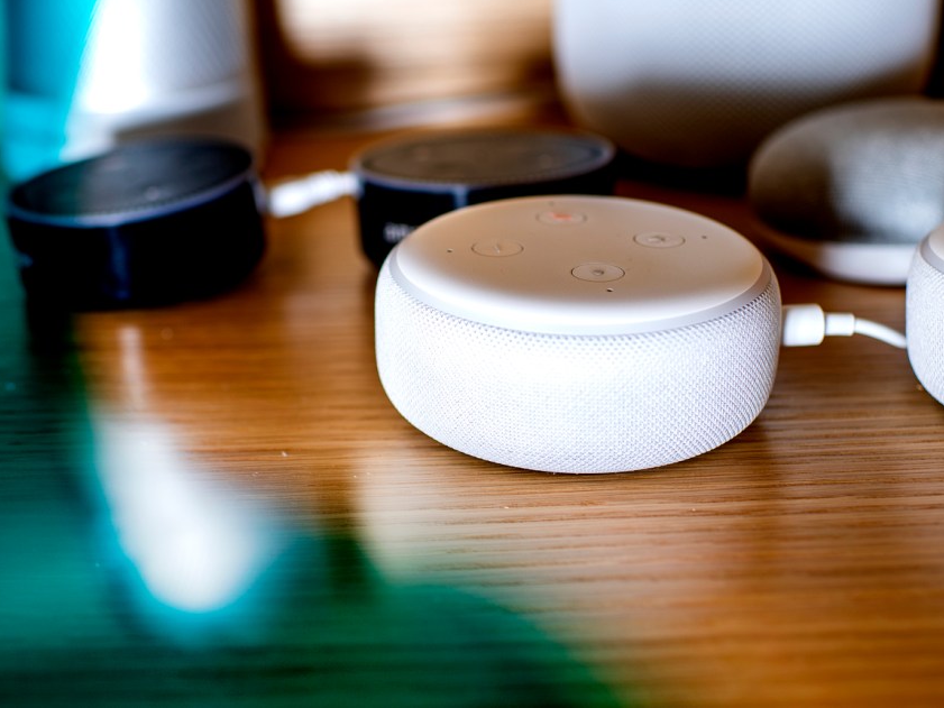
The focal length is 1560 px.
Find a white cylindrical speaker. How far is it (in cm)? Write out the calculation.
Pixel: (576, 333)
Edges: (375, 327), (779, 340)
Span in pixels = √((779 − 375)² + (340 − 327)²) = 404 px
Real span ≈ 9.8 cm
Distance = focal length × real span / span in pixels = 1560 × 9.8 / 404 = 37.8 cm
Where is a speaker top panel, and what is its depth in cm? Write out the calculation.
Pixel: (580, 265)
Edges: (391, 261), (770, 272)
Span in pixels = √((770 − 391)² + (272 − 261)²) = 379 px
Real span ≈ 9.6 cm
Distance = focal length × real span / span in pixels = 1560 × 9.6 / 379 = 39.5 cm
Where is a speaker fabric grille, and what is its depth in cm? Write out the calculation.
Pixel: (576, 386)
Edges: (383, 379), (769, 389)
Span in pixels = √((769 − 383)² + (389 − 379)²) = 386 px
Real span ≈ 9.3 cm
Distance = focal length × real span / span in pixels = 1560 × 9.3 / 386 = 37.6 cm
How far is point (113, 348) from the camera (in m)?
0.475
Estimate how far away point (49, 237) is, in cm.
47.8
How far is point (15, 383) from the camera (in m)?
0.454
